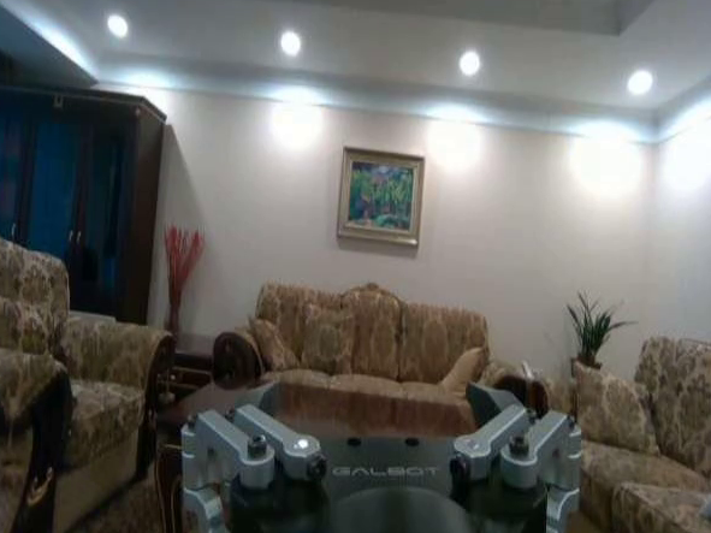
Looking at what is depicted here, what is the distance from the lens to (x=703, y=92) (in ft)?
10.302

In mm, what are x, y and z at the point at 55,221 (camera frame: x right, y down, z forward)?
(-2660, -297, 3421)

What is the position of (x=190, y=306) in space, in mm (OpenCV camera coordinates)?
(-1582, 283, 3727)

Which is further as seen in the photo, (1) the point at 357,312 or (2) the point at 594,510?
(1) the point at 357,312

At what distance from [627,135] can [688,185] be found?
0.658 meters

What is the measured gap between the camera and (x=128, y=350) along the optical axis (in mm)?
2285

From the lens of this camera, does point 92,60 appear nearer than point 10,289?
No

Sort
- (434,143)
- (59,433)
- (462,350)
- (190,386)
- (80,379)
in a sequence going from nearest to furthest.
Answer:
(59,433) < (80,379) < (190,386) < (462,350) < (434,143)

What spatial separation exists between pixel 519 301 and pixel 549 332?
1.146ft

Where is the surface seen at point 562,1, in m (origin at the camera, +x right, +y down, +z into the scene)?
(1.482, -1.421, 2.767)

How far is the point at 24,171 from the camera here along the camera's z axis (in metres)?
3.431

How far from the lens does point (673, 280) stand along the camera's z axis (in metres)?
3.295

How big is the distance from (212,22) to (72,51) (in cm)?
141.1

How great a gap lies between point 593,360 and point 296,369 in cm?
254.5

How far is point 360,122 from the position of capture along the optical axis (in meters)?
3.777

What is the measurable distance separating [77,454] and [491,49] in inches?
130.93

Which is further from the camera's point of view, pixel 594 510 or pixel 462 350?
pixel 462 350

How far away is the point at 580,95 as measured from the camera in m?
3.523

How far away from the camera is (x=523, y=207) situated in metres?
3.684

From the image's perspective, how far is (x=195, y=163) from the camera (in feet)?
12.491

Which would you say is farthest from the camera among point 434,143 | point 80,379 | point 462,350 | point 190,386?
point 434,143

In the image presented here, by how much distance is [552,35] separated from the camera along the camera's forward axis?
2856 mm

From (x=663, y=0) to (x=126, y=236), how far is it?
13.713ft
